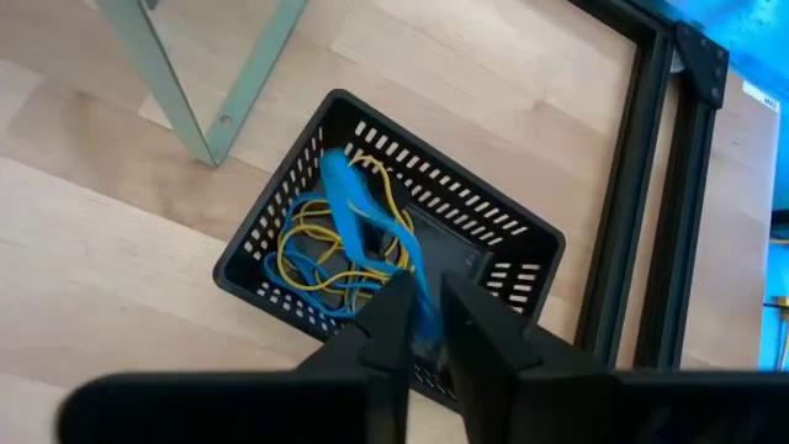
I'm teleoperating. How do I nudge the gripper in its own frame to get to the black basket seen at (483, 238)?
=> 4.8 cm right, 4.7 cm down, 14.4 cm forward.
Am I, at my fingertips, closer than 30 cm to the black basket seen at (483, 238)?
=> Yep.
